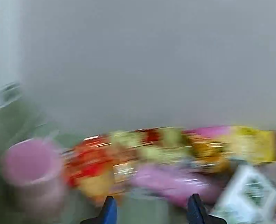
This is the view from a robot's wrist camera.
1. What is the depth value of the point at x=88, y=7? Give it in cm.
19.6cm from the camera.
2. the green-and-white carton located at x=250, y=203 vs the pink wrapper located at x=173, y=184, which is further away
The pink wrapper is farther.
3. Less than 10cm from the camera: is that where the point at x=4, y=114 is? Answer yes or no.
no
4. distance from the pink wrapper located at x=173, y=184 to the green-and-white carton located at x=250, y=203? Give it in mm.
It's about 87mm.
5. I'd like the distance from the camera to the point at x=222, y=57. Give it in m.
That's 0.219m.
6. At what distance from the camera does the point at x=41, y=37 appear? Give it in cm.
The camera is 21.3cm from the point at x=41, y=37.
